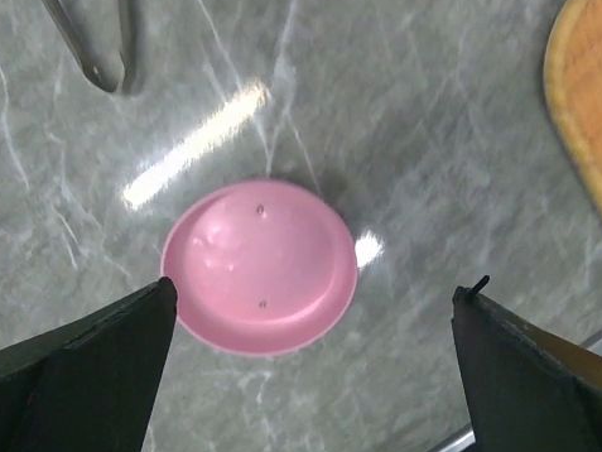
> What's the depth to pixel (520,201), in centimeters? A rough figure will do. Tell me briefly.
From the viewpoint of this photo, pixel (520,201) is 31 centimeters away.
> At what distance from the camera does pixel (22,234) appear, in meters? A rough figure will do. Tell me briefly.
Pixel (22,234) has a depth from the camera of 0.32 meters.
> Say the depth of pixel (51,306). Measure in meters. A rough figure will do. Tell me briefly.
The depth of pixel (51,306) is 0.33 meters.
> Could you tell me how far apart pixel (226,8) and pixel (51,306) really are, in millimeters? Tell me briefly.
Taking depth into account, pixel (226,8) and pixel (51,306) are 216 millimeters apart.
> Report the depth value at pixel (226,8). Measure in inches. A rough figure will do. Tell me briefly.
Pixel (226,8) lies at roughly 11 inches from the camera.
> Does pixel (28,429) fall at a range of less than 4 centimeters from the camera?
no
